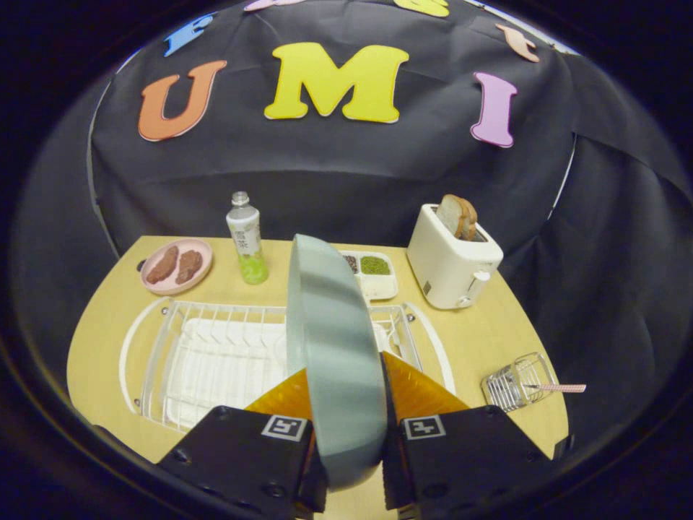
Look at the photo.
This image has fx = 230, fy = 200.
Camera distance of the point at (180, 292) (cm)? 43.4 centimetres or so.
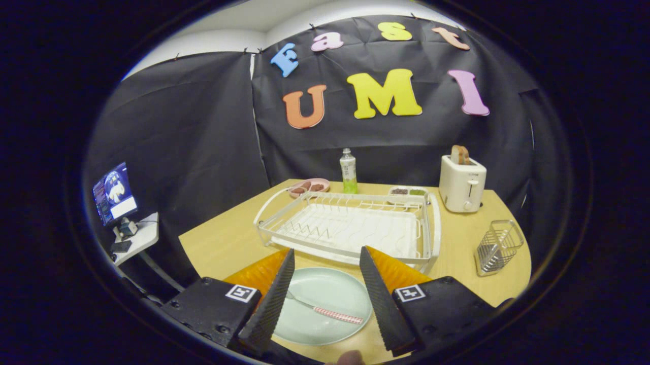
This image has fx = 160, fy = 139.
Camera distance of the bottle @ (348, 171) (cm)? 62.8 centimetres or so.
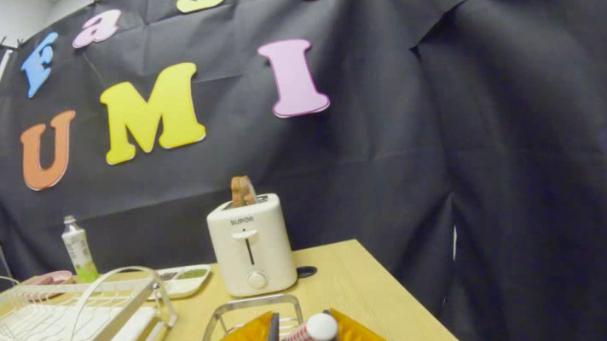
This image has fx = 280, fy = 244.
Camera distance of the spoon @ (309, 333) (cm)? 9.3 centimetres or so.
